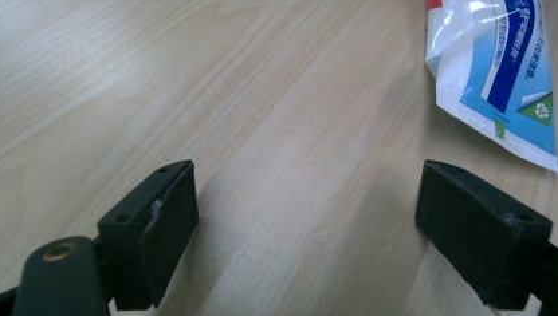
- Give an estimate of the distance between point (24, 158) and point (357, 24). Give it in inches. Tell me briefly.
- Between point (24, 158) and point (357, 24), the distance is 6.5 inches.
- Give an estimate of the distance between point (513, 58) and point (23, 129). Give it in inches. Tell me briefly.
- Between point (513, 58) and point (23, 129), the distance is 8.2 inches.
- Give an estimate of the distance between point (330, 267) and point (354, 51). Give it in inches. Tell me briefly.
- Between point (330, 267) and point (354, 51), the distance is 4.1 inches.
